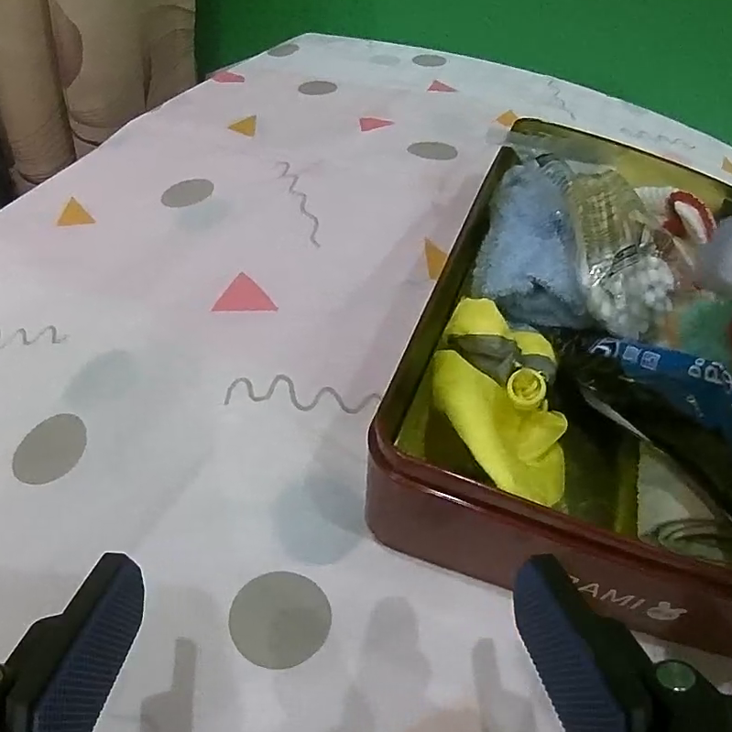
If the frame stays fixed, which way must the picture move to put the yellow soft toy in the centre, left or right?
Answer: left
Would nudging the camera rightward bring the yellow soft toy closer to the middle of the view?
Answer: yes
